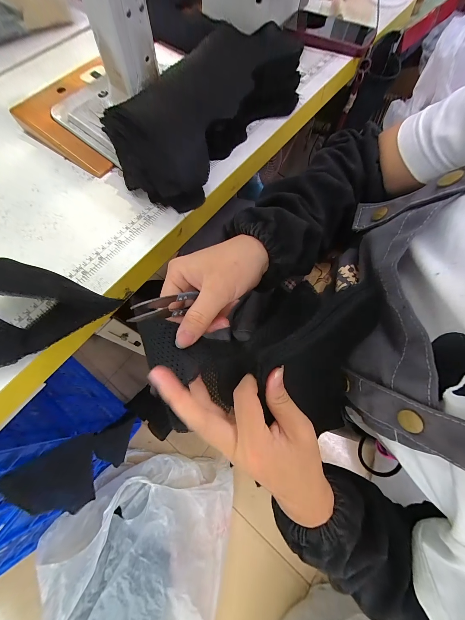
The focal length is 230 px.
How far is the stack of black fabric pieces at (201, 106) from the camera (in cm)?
32.7
